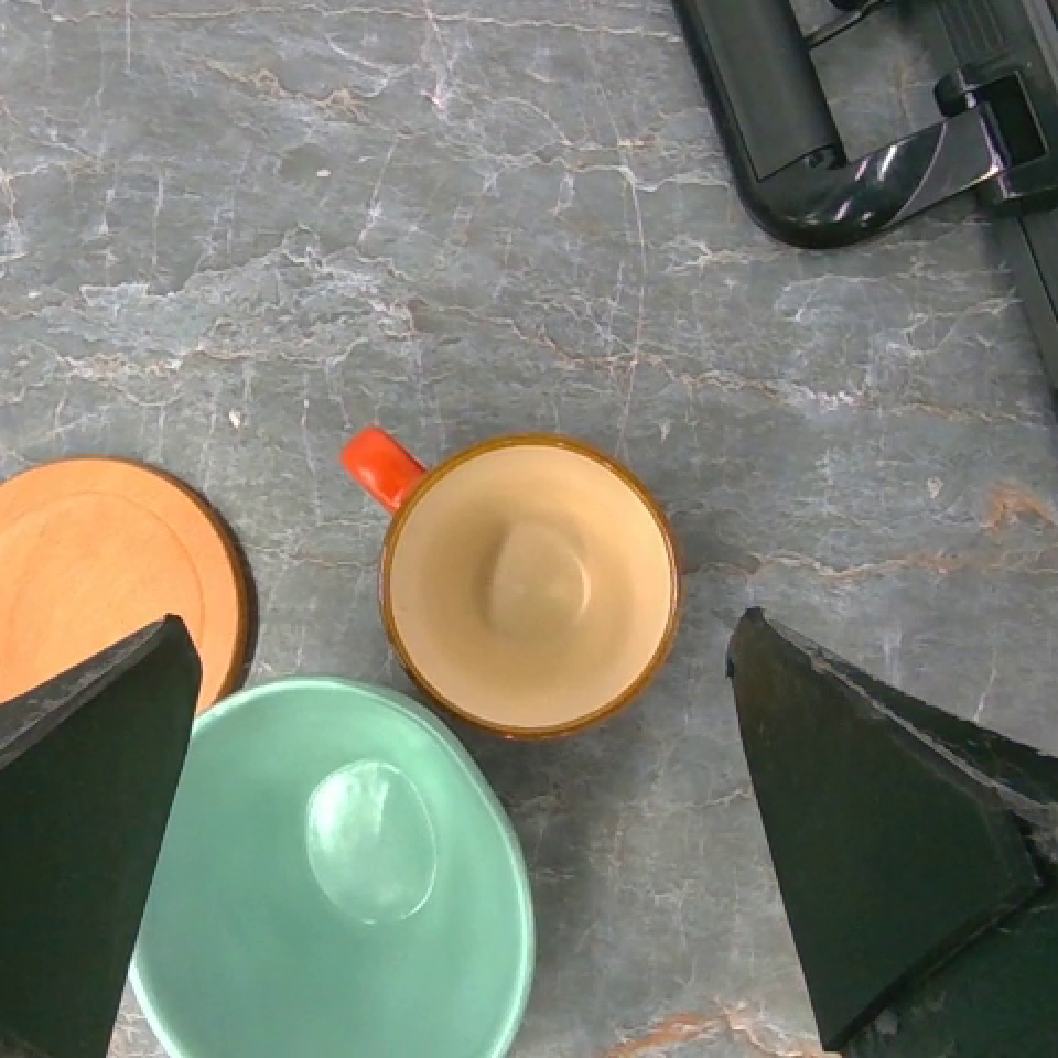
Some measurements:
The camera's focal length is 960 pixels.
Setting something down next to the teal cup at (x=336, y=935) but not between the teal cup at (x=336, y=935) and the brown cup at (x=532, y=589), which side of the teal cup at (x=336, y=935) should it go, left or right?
left
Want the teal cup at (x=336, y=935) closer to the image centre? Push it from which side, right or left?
left
